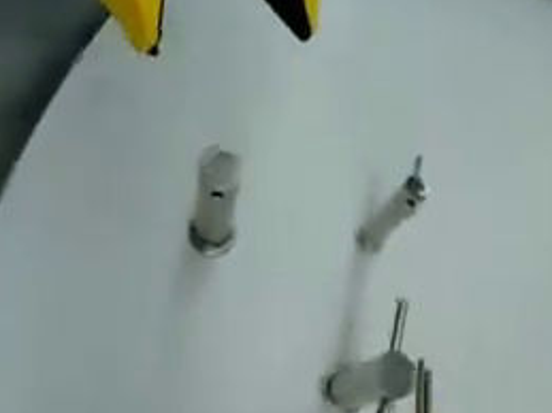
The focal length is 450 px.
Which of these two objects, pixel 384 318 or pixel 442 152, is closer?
pixel 384 318

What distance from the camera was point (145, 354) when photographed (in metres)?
0.208

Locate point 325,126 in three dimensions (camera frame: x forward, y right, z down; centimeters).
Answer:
(29.5, 3.1, -5.3)

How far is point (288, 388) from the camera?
8.39 inches

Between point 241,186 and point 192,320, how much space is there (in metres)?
0.082

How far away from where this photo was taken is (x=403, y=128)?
0.310 m

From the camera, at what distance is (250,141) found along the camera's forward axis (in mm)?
278

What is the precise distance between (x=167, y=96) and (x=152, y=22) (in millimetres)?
156

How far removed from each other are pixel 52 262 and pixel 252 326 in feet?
0.373

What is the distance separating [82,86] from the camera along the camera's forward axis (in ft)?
0.892

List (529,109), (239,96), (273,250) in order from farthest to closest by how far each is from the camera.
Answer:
1. (529,109)
2. (239,96)
3. (273,250)

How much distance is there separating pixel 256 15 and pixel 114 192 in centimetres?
17.9

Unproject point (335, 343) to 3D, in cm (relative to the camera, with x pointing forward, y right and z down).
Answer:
(22.8, 3.0, 7.2)

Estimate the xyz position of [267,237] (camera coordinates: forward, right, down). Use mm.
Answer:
(250, -5, 17)

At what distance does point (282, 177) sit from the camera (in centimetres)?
27.0

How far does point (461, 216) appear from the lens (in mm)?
285

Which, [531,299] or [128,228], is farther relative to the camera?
[531,299]

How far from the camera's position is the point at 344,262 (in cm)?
25.1

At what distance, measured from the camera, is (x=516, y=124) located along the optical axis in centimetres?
34.4

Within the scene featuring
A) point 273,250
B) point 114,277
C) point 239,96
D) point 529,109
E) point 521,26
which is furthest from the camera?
point 521,26

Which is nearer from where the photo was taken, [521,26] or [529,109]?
[529,109]

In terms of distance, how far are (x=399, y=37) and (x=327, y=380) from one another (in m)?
0.285

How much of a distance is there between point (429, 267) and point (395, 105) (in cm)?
12.7
